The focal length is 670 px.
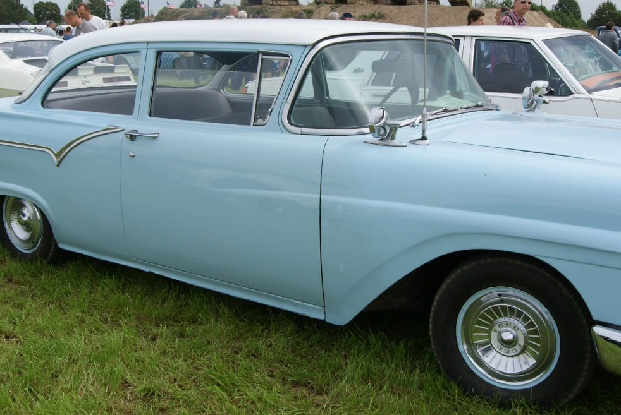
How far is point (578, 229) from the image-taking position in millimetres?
2245

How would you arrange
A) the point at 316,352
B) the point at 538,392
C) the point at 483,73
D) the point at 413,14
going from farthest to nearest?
the point at 413,14 > the point at 483,73 > the point at 316,352 > the point at 538,392

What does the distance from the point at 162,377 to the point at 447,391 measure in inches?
48.4

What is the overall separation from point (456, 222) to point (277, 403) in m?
1.04

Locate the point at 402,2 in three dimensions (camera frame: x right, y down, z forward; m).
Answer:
(5.49, -12.27, 38.88)

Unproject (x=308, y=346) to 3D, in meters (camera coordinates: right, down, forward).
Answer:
(-0.01, 0.66, 3.22)

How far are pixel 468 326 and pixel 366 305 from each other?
0.44m

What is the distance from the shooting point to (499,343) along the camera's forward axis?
2570 mm

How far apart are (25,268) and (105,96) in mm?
1198

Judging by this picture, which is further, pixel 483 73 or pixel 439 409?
pixel 483 73

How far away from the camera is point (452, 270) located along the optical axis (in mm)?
2733

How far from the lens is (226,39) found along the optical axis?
327 cm

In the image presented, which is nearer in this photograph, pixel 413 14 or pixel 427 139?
pixel 427 139

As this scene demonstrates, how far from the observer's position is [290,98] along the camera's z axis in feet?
9.88

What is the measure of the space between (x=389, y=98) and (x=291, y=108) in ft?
1.58

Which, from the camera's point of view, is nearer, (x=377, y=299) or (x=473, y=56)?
(x=377, y=299)

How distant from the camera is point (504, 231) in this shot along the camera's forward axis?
7.79ft

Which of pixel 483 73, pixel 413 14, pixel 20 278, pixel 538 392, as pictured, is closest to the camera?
pixel 538 392

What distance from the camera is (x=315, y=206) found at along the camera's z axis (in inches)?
111

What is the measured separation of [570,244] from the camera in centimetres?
226

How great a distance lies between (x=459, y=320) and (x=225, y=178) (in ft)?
4.01

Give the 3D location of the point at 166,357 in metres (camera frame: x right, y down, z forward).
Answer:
(-0.66, 0.69, 3.16)

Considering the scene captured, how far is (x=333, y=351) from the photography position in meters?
3.14
